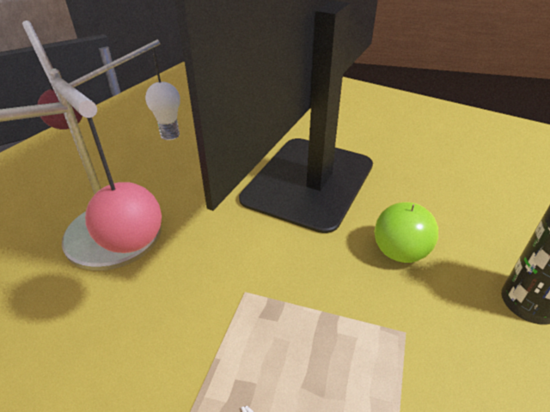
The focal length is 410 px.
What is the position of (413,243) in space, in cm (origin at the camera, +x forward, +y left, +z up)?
(50.7, -17.5, -4.7)

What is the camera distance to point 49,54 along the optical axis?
1.100m

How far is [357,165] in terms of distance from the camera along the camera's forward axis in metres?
0.715

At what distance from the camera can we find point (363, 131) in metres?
0.821

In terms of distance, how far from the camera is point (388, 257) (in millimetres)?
562

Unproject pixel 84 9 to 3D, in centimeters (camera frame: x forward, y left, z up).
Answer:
(174.6, 80.4, 83.5)

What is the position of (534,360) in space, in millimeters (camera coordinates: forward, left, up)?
(446, -288, -171)

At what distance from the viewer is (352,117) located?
2.845 feet

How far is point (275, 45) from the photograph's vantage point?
1.400ft

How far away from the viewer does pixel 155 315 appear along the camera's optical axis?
495mm

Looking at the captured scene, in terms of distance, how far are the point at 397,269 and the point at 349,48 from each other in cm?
36.4

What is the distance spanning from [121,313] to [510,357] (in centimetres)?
45.3

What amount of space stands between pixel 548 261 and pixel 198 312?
39.7 centimetres

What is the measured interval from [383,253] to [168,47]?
203.5cm

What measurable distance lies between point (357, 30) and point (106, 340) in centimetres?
59.1

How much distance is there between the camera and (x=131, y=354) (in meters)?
0.457

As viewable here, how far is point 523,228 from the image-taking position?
0.604 metres
